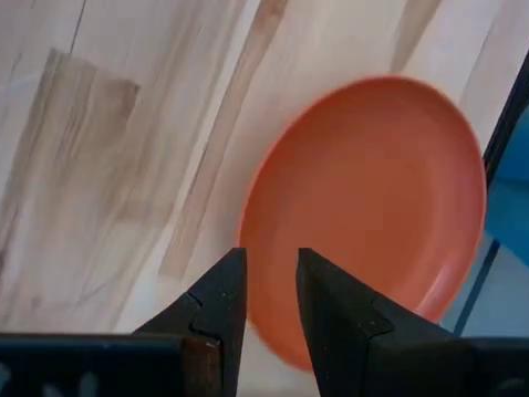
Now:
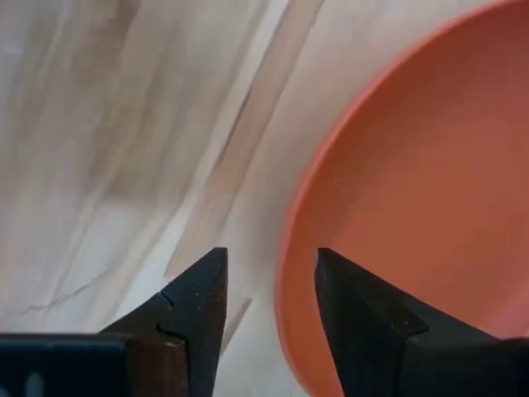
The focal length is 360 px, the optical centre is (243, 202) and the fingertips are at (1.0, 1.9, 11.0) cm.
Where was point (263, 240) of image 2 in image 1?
[225, 245]
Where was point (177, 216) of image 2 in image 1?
[165, 230]
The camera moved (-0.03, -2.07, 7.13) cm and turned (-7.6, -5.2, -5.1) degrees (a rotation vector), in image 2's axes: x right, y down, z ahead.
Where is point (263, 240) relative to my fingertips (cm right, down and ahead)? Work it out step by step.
Same point in image 1: (225, 245)
Lens distortion: small
Without the rotation = (225, 245) rotated by (7.6, 5.2, 5.1) degrees = (256, 197)
Disparity in y = 197 - 240 = -43 px
Pixels from centre = 197 - 202 = -5 px
Depth = (focal length * move down - pixels from centre * move ahead) / disparity = (360 * (-2.07) - (-5) * 7.13) / (-43) = (-745.2 - (-35.65)) / (-43) = -709.55 / (-43) = 16.5 cm
Right of the camera = (x - centre x) * depth / focal length = (263 - 243) * 16.5 / 360 = 0.9 cm
Down from the camera = (y - centre y) * depth / focal length = (240 - 202) * 16.5 / 360 = 1.7 cm
Offset = (right, down, depth) - fingertips = (0.9, 1.7, 16.5) - (1.0, 1.9, 11.0) = (-0.1, -0.2, 5.5) cm
Between the fingers? no
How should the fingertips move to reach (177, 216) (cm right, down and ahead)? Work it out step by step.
Same point in image 1: (165, 230)
Lens distortion: small
Without the rotation = (165, 230) rotated by (7.6, 5.2, 5.1) degrees = (199, 177)
Disparity in y = 177 - 216 = -39 px
Pixels from centre = 177 - 202 = -25 px
Depth = (focal length * move down - pixels from centre * move ahead) / disparity = (360 * (-2.07) - (-25) * 7.13) / (-39) = (-745.2 - (-178.25)) / (-39) = -566.95 / (-39) = 14.5 cm
Right of the camera = (x - centre x) * depth / focal length = (177 - 243) * 14.5 / 360 = -2.7 cm
Down from the camera = (y - centre y) * depth / focal length = (216 - 202) * 14.5 / 360 = 0.6 cm
Offset = (right, down, depth) - fingertips = (-2.7, 0.6, 14.5) - (1.0, 1.9, 11.0) = (-3.7, -1.3, 3.5) cm
Between the fingers? no
